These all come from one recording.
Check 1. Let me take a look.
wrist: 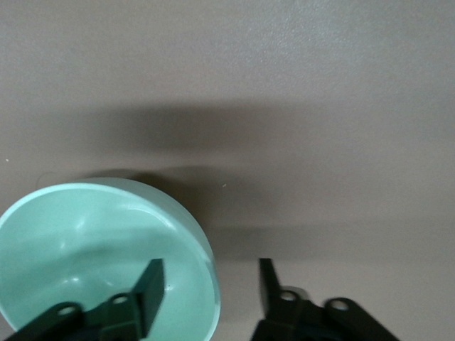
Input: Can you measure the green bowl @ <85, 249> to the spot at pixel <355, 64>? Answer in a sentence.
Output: My estimate is 0.218 meters.
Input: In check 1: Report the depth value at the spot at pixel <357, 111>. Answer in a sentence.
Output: The spot at pixel <357, 111> sits about 0.168 meters away.
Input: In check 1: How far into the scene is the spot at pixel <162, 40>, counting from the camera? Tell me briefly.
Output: Depth: 0.163 meters.
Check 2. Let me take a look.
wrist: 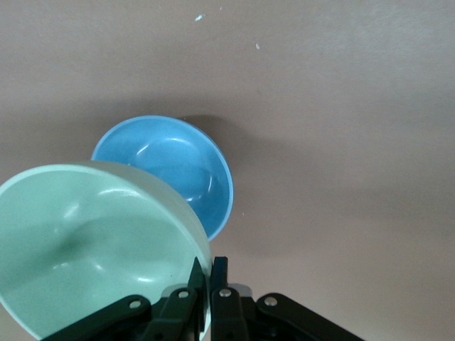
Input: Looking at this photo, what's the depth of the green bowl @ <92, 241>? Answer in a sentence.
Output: I'd estimate 0.187 meters.
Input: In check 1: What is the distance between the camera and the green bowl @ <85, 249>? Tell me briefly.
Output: Somewhere near 0.199 meters.
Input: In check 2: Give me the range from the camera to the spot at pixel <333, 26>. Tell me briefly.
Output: Somewhere near 0.236 meters.
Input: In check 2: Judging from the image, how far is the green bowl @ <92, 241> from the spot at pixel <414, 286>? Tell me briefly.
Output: Around 0.340 meters.
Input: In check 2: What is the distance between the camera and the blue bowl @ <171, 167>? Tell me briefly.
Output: 0.283 meters, roughly.
